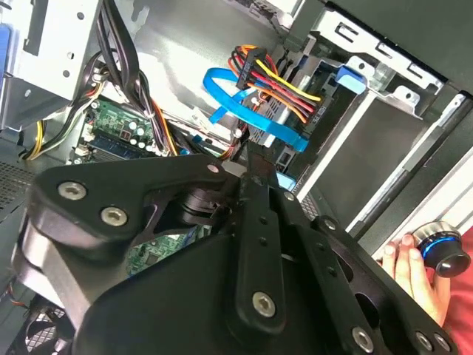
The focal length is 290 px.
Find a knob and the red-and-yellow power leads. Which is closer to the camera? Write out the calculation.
Knob: at (447, 252), depth ~ 38.6 cm
Red-and-yellow power leads: at (284, 84), depth ~ 17.0 cm
Comparison: 17.0 < 38.6
Closer to the camera: red-and-yellow power leads
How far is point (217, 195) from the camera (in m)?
0.119
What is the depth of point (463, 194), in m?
0.406
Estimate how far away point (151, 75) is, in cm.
31.3
